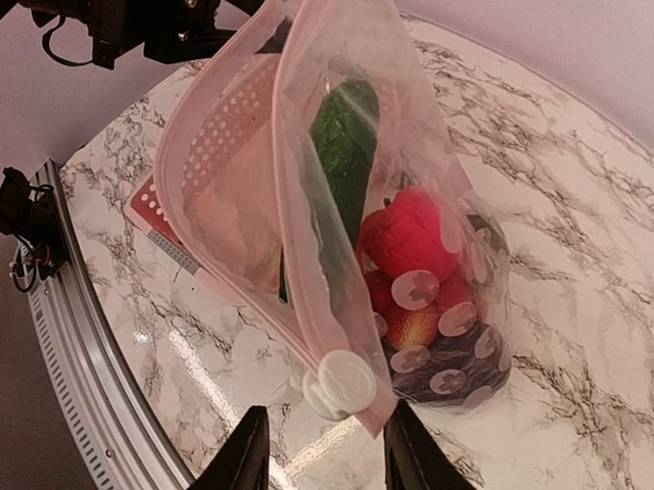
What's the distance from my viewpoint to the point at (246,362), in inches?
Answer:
Roughly 13.3in.
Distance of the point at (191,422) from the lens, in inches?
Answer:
Roughly 12.6in.
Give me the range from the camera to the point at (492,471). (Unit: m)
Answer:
Roughly 0.247m.
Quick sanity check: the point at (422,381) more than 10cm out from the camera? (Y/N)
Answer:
Y.
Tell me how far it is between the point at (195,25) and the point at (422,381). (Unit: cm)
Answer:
Roughly 25.8cm.
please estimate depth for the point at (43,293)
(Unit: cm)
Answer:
Roughly 43.9cm.
